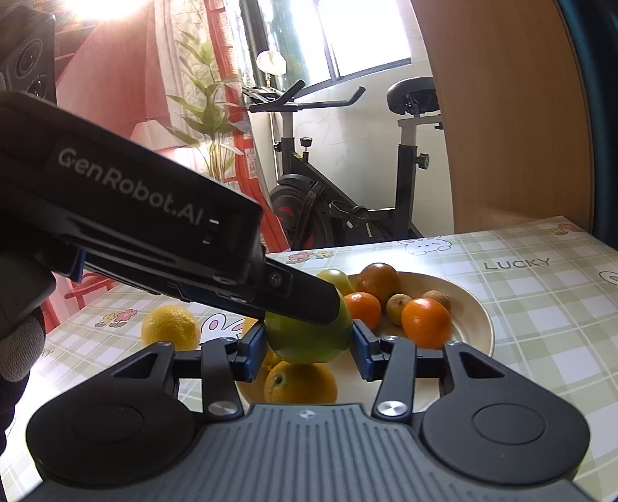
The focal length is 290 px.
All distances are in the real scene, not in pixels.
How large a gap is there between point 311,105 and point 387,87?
367 millimetres

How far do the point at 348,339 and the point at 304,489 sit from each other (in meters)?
0.087

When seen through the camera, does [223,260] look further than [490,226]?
No

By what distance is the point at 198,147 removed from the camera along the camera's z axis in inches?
40.27

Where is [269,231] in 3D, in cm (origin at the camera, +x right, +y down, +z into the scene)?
(-16.2, -11.1, 127.7)

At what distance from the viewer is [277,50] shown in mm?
1487

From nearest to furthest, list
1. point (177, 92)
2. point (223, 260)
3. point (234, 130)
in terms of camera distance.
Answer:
point (223, 260) < point (177, 92) < point (234, 130)

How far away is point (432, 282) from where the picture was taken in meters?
0.243

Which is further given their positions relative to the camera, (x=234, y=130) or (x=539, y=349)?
(x=234, y=130)

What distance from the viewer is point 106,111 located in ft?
2.352

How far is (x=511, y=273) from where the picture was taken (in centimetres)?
25.7

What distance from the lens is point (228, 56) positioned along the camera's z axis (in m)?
1.027

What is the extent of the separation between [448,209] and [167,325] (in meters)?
1.227

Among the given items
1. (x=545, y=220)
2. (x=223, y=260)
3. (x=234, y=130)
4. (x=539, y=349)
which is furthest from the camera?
(x=234, y=130)

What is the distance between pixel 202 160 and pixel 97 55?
63.5 cm

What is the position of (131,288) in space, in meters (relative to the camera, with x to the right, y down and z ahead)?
(-0.340, 0.063, 0.487)

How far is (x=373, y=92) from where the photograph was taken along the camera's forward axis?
3.639ft

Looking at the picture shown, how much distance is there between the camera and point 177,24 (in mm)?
835

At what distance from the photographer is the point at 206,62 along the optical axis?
3.191ft

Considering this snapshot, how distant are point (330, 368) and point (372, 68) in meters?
1.430

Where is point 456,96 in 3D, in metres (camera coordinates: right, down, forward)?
(0.284, -0.301, 0.430)

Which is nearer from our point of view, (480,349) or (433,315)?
(480,349)

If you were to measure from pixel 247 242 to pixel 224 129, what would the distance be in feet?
3.892
